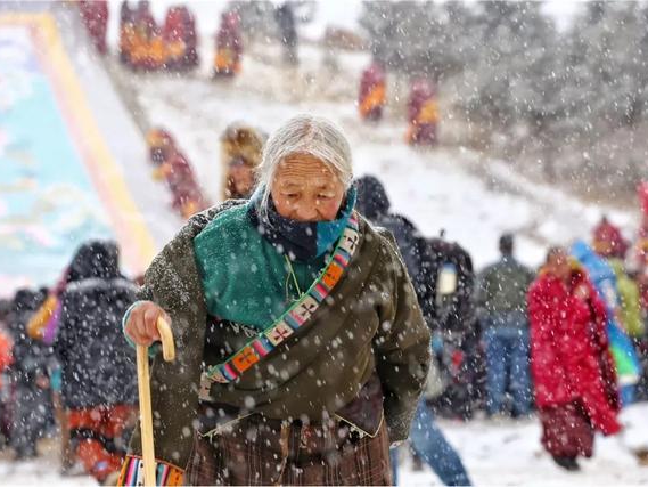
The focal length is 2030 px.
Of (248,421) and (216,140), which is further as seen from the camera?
(216,140)

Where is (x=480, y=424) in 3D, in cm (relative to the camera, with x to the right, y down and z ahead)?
(111, 129, 1442)

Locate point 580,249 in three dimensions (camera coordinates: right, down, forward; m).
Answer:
(1.71, 0.04, 13.51)

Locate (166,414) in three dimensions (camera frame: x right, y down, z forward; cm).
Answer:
(-34, 37, 439)

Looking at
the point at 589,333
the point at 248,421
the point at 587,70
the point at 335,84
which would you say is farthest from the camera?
the point at 335,84

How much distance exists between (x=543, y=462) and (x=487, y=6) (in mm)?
23158

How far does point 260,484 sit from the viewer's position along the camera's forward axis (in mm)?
4572

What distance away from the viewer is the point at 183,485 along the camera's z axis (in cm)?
451

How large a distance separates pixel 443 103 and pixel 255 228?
109 ft

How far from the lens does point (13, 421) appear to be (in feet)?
42.8

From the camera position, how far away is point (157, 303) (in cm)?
436

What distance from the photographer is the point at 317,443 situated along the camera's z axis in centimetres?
458

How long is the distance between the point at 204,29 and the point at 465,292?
3226cm

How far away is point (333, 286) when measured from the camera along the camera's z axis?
174 inches

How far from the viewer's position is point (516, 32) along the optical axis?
113ft

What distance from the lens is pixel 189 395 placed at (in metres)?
4.40

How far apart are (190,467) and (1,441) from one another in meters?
8.84

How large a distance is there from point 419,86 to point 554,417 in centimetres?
2190

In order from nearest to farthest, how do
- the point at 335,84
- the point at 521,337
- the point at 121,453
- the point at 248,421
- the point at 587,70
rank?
the point at 248,421, the point at 121,453, the point at 521,337, the point at 587,70, the point at 335,84

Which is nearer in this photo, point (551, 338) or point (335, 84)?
point (551, 338)

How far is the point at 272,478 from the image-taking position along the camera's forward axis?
15.0 feet

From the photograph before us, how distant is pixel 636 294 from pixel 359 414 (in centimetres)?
1115

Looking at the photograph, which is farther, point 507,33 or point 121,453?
point 507,33
